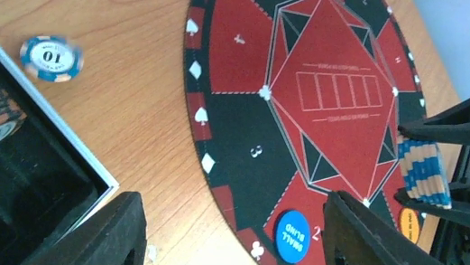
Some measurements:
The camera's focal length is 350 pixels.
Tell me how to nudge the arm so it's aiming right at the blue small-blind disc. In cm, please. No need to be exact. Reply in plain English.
I'd say 6 cm to the right and 21 cm down.
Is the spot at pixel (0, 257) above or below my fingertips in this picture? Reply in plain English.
The spot at pixel (0, 257) appears below the fingertips in the picture.
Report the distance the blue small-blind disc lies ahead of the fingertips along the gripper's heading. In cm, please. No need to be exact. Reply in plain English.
About 18 cm, forward only.
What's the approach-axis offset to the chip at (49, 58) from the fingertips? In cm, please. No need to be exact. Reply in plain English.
Around 15 cm forward.
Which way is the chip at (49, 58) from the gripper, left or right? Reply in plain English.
Easy: left.
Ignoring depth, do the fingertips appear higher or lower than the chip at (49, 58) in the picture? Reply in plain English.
The fingertips are lower in the picture.
